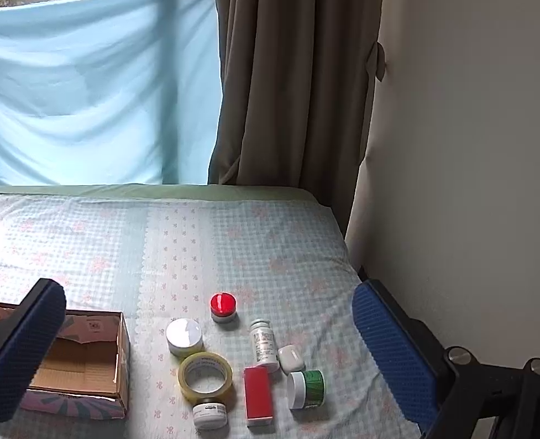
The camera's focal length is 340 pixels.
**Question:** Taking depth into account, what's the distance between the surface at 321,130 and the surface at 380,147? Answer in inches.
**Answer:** ~8.0 in

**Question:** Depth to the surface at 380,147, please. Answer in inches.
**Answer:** ~38.7 in

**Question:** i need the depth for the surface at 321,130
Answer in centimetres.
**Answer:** ~106.4 cm

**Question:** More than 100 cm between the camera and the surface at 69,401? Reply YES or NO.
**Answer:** NO

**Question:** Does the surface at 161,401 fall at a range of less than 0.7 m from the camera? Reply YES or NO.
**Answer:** YES

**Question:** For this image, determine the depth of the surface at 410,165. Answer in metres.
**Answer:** ~0.841 m

